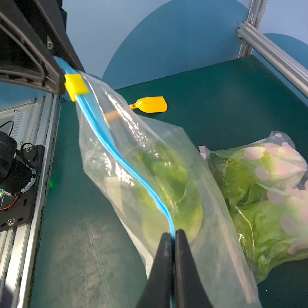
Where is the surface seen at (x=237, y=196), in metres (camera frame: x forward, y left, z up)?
(0.292, -0.146, -0.068)

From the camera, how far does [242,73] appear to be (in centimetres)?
57.9

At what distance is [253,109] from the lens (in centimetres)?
48.7

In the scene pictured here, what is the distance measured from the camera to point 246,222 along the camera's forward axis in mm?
269

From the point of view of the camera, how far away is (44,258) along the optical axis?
37.0 cm

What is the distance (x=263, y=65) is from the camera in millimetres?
585

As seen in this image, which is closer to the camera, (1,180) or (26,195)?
(1,180)

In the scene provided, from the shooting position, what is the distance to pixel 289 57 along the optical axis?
449 millimetres

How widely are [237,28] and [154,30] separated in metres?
0.317

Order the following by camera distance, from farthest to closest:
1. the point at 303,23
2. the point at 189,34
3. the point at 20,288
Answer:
the point at 189,34
the point at 303,23
the point at 20,288

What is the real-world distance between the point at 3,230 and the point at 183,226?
443 mm

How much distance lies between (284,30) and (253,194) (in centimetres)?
51.5

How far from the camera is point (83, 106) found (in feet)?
0.367

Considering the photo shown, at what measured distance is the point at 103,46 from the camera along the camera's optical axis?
0.554m

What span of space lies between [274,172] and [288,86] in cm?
38.5

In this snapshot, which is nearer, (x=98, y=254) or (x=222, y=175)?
(x=222, y=175)

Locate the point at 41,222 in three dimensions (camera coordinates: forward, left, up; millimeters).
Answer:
(408, 245, -139)
